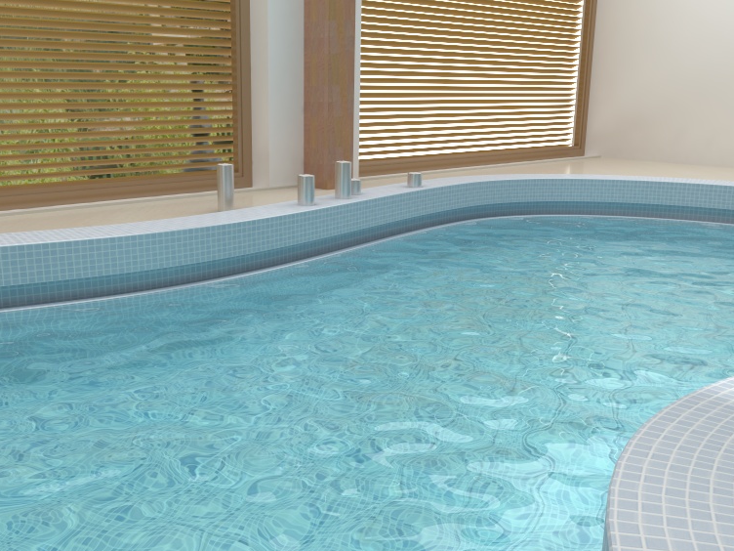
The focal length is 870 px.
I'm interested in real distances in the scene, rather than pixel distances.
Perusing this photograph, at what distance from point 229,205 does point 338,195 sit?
2.50 ft

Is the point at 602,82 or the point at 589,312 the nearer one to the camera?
the point at 589,312

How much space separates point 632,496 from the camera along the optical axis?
1.76 m

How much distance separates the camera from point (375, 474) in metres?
2.59

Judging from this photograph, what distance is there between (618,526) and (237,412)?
170 centimetres

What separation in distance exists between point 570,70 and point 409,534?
958cm

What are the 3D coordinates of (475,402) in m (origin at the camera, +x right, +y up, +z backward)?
(0.41, -0.47, -3.21)

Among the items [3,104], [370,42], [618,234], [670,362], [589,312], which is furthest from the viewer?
[370,42]

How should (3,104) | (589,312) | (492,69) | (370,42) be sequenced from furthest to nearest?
1. (492,69)
2. (370,42)
3. (3,104)
4. (589,312)

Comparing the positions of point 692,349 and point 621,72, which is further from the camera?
point 621,72

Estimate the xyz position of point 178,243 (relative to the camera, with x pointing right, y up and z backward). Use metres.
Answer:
(-1.04, 0.17, -4.79)

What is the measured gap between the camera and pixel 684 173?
30.0 feet

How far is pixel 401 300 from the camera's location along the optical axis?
469 centimetres

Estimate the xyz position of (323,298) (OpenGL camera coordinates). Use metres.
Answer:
(-0.24, -0.13, -4.70)

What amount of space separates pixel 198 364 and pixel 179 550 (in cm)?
147

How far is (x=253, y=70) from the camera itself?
23.3ft

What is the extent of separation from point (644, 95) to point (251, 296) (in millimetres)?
7293

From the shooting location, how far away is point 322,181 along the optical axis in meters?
7.26

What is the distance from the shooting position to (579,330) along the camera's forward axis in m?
4.18

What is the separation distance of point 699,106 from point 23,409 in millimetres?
8889

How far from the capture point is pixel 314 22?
7.06 metres

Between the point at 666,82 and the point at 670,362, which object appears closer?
the point at 670,362

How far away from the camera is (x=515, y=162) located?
10.0m
